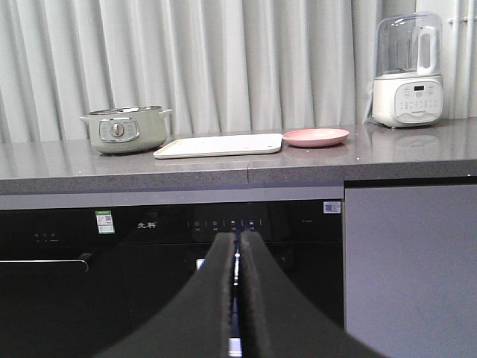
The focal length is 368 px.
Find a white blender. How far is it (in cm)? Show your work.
Pixel: (409, 71)
Endpoints: (407, 14), (407, 126)
Size in the image = 126 - 14 = 112 px
Actual size ~ 36.5 cm
Depth = focal length * actual size / size in the image = 368 * 36.5 / 112 = 119.9 cm
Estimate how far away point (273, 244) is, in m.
0.954
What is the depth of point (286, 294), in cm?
8.0
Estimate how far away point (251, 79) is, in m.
1.480
